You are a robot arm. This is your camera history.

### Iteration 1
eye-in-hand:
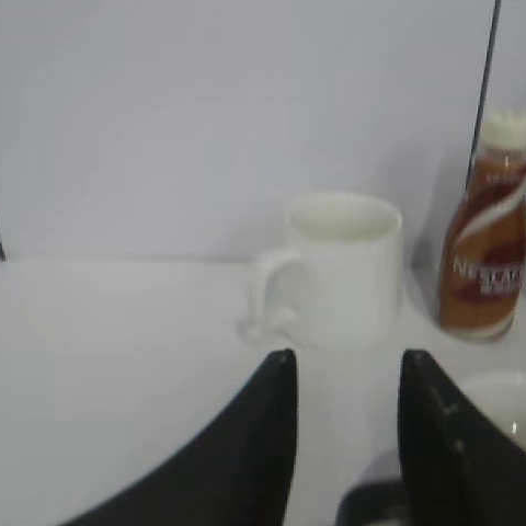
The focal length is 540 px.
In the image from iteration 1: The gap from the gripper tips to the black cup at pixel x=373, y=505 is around 91 mm.

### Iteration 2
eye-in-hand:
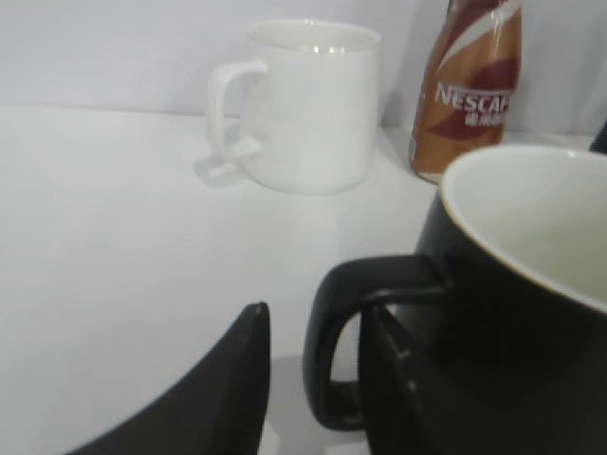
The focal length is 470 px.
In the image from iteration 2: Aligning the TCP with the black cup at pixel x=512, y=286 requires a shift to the right.
